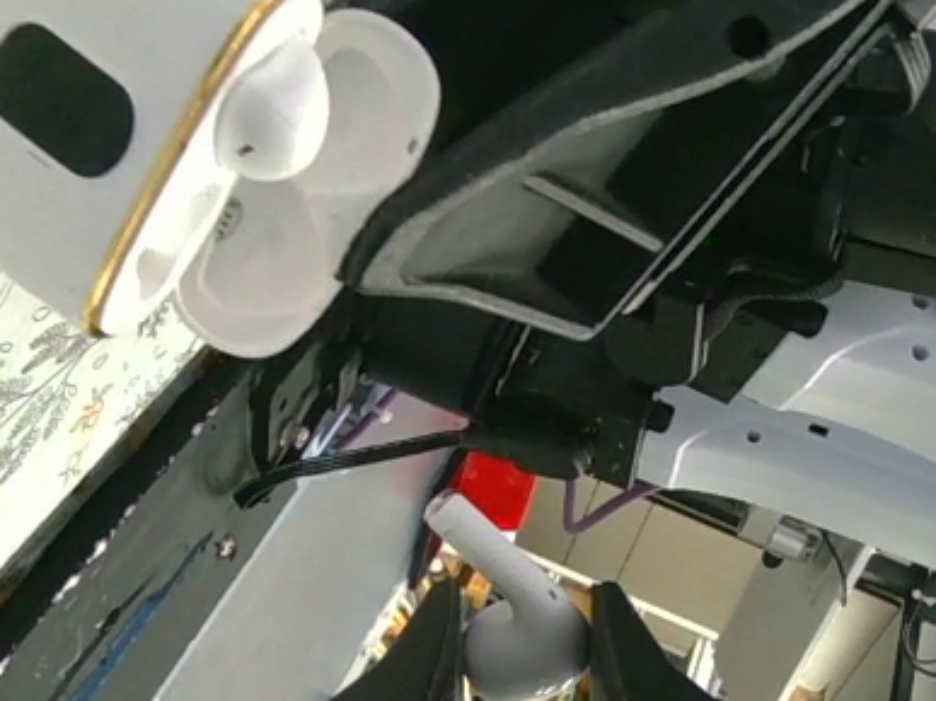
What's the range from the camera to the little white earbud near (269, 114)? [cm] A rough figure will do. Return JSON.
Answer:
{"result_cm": 12}
